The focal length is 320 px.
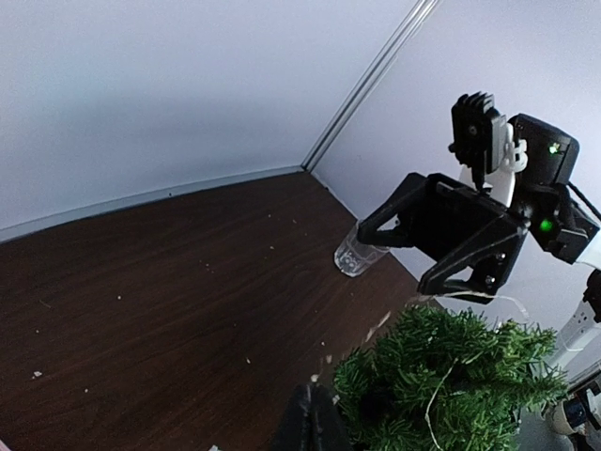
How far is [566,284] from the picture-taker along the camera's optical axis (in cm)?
61.4

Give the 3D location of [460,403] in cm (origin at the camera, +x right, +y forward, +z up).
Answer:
(10.5, 18.1, -11.7)

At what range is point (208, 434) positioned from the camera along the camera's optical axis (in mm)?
280

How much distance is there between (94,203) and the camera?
0.41m

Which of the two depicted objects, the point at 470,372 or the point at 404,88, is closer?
the point at 470,372

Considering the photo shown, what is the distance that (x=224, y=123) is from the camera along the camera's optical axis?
1.711 ft

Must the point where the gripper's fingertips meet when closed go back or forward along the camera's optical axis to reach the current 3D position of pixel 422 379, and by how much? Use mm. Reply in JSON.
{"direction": "forward", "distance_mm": 104}

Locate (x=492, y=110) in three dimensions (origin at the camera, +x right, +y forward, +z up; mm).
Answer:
(120, 172, 82)

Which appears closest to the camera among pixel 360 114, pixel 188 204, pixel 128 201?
pixel 128 201

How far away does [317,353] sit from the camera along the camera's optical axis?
44.1 cm

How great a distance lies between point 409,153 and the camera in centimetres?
75.5

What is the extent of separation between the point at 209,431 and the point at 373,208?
2.275 ft

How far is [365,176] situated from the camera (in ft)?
2.73

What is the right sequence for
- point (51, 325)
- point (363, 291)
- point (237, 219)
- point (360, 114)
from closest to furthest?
point (51, 325), point (237, 219), point (363, 291), point (360, 114)

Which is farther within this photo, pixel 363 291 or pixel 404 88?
pixel 404 88

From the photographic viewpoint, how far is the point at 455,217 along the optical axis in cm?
23.1

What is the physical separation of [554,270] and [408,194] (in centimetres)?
67.6

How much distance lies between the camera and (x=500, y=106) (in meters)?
0.61

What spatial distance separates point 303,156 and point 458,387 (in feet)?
2.50

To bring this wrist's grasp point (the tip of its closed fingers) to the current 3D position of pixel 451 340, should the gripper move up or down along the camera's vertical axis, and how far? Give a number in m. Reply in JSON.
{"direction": "down", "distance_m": 0.025}

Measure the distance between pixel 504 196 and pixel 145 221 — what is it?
18.04 inches

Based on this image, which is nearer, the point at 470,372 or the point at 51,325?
the point at 470,372

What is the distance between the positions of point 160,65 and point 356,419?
1.462 feet

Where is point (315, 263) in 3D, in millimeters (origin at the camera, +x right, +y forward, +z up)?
(12, 589, -53)

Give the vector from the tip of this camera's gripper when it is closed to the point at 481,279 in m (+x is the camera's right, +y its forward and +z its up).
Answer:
(0.124, 0.112, 0.021)

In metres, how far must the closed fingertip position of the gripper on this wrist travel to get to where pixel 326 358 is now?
0.37

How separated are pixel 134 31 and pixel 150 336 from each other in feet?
1.15
